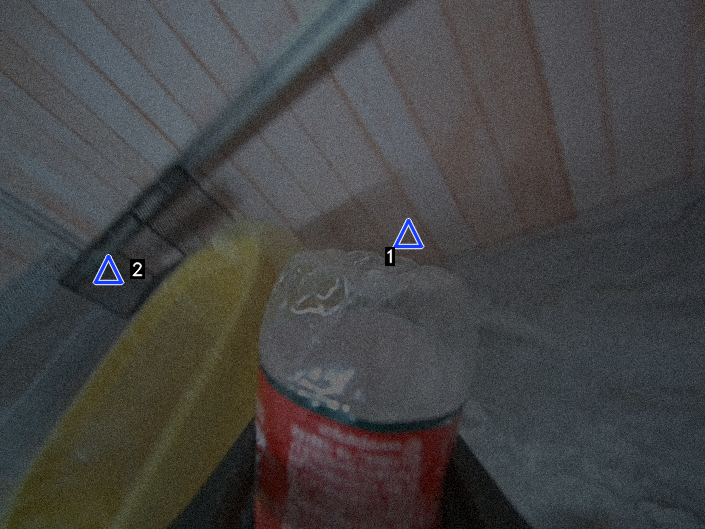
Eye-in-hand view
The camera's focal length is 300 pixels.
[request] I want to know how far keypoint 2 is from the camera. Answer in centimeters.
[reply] Approximately 60.5 cm.
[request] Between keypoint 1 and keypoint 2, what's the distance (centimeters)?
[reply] About 61.3 cm.
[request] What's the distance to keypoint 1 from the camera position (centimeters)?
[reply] Roughly 52.6 cm from the viewpoint.
